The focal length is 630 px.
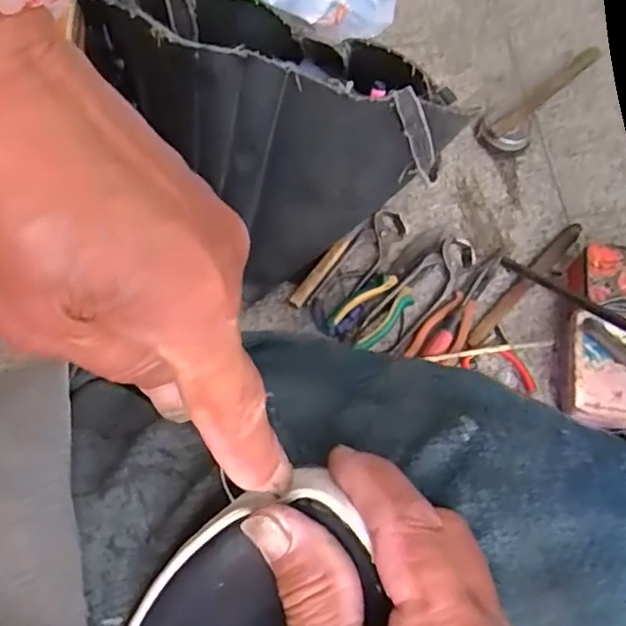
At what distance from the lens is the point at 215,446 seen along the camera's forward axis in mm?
184

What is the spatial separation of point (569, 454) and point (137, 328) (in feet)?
0.545

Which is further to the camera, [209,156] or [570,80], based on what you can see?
[570,80]

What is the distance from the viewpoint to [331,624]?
0.186 m

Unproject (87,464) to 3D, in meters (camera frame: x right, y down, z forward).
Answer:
(-0.090, 0.061, 0.255)

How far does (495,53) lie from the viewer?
915 millimetres

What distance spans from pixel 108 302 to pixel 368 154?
511 mm

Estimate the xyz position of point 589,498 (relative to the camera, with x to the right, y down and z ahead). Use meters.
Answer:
(0.097, 0.065, 0.222)

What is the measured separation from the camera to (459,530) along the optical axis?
0.687 feet

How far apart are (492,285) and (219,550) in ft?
2.057

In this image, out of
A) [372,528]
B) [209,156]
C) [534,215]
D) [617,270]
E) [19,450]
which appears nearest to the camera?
[372,528]

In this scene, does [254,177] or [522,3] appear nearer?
[254,177]

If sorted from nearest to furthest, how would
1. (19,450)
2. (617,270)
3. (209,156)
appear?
1. (19,450)
2. (209,156)
3. (617,270)

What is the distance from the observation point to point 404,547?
0.181 m

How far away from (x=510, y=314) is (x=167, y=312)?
667 millimetres

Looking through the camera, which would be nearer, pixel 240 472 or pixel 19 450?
pixel 240 472

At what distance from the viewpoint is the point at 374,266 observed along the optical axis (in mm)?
782

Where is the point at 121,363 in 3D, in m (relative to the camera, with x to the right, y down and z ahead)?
(-0.053, 0.014, 0.176)

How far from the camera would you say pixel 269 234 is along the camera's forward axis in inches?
26.95

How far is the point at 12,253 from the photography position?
0.143 meters

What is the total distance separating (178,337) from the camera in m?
0.162

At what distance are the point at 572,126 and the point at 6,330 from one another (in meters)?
0.860

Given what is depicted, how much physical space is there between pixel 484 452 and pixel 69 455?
6.40 inches
